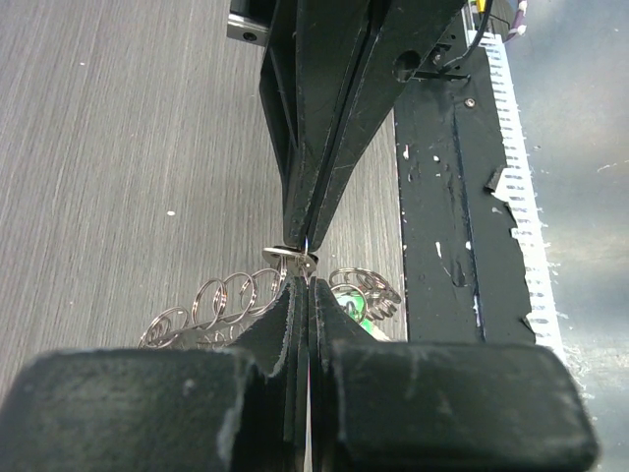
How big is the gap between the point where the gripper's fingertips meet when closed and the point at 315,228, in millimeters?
22

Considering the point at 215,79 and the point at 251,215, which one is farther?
the point at 215,79

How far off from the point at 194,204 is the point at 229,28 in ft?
0.573

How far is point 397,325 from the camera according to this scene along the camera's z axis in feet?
0.972

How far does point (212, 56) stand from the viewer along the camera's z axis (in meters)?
0.365

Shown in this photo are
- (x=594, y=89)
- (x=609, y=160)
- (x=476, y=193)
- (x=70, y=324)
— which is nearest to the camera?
(x=70, y=324)

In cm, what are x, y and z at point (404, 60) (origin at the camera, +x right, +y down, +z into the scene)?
(2.8, -5.5, 11.9)

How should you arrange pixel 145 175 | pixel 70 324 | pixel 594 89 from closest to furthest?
pixel 70 324 < pixel 145 175 < pixel 594 89

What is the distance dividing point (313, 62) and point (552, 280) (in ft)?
0.989

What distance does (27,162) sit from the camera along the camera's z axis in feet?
1.013

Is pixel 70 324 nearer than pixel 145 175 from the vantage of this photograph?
Yes

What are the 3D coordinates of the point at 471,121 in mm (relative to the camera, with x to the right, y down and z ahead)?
(150, -112, 369)

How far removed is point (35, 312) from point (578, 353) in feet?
1.350

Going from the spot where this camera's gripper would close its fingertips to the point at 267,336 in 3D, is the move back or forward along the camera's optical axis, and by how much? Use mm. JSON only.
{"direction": "back", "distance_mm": 61}

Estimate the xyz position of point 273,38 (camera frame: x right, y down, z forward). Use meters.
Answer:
(-0.016, -0.076, 0.147)

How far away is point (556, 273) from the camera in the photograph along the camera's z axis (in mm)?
325

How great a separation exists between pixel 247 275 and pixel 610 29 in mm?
489

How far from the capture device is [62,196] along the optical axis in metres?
0.303

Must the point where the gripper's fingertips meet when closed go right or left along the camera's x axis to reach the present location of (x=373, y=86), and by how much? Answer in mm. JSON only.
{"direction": "right", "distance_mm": 22}

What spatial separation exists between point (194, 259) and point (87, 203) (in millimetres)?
97

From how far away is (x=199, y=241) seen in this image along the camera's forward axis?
303mm

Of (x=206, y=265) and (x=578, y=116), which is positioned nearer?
(x=206, y=265)

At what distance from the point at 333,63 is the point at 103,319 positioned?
0.818ft

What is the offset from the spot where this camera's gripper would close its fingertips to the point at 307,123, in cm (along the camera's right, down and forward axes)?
(0.1, -5.6, -2.1)

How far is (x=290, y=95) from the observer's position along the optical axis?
15.0cm

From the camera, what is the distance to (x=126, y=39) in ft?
1.184

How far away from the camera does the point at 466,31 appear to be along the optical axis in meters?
0.412
